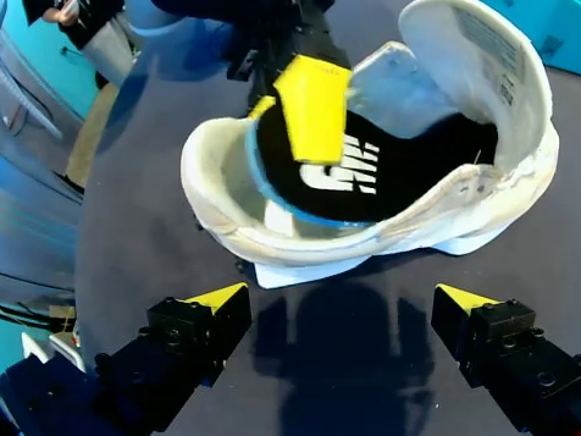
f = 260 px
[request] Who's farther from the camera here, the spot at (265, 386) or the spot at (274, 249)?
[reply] The spot at (265, 386).
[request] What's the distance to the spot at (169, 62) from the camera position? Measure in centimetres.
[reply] ~31.2 centimetres.
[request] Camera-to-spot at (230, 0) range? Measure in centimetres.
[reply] ~10.3 centimetres.
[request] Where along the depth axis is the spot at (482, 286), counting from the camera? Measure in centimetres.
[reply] ~15.9 centimetres.
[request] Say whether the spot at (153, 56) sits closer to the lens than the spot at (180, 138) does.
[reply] No.
